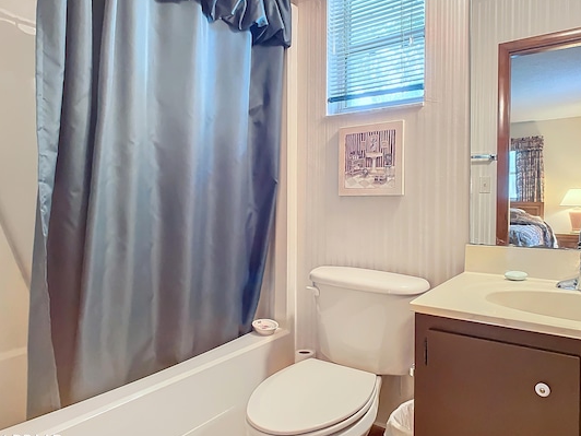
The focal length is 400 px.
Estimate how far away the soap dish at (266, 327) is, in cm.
177.6
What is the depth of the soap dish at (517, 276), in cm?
130.4
